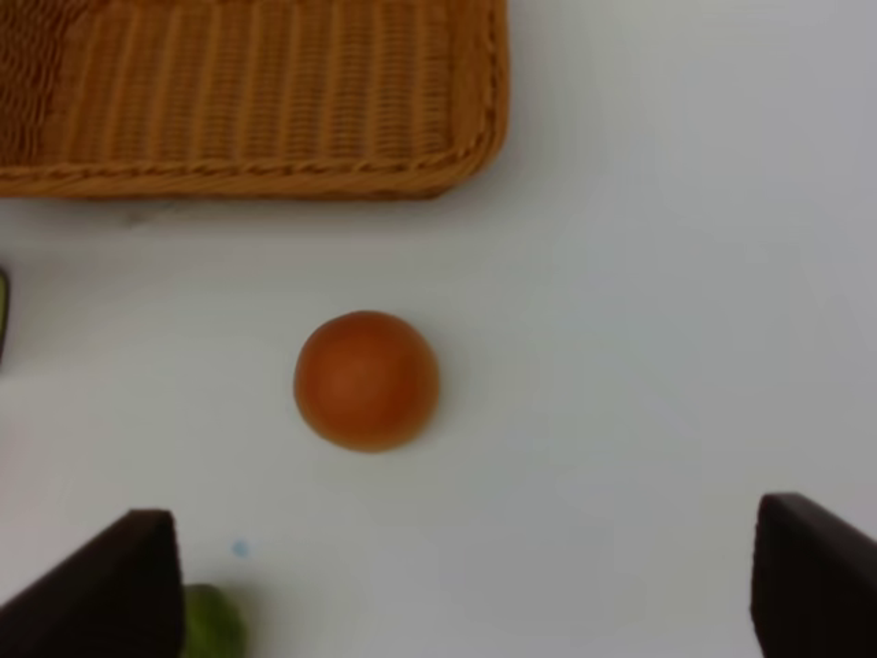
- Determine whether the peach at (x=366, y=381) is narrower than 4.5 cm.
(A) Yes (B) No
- B
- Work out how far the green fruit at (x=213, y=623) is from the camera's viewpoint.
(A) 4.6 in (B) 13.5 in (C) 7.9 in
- B
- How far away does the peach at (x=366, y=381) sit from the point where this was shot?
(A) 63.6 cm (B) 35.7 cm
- B
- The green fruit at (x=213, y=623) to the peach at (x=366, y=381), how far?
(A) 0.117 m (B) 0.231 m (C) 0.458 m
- A
